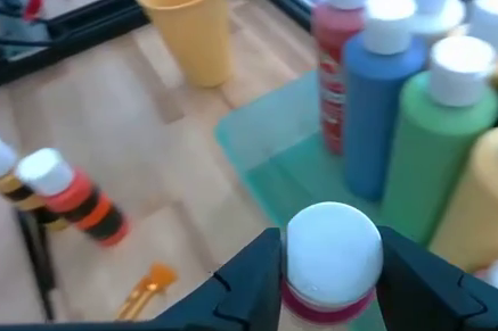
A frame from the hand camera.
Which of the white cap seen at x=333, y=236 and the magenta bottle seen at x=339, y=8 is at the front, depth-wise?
the white cap

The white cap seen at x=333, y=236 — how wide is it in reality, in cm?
approximately 2.4 centimetres

